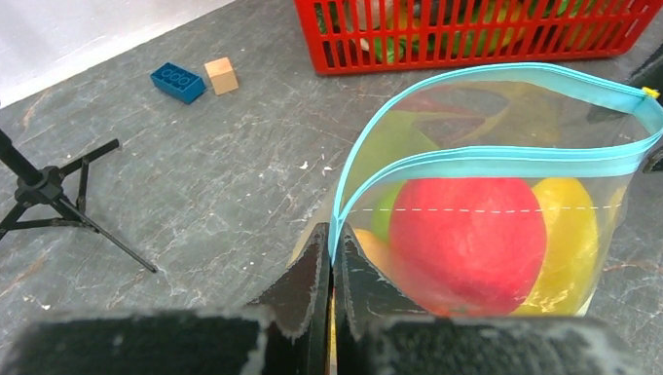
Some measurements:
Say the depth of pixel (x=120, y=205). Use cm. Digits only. 43.6
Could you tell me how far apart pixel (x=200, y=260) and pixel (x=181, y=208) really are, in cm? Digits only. 6.6
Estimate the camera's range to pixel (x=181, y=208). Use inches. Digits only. 16.8
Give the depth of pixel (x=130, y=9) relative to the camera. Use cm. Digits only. 60.4
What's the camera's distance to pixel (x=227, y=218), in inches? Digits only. 16.3
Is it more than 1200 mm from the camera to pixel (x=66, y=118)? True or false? False
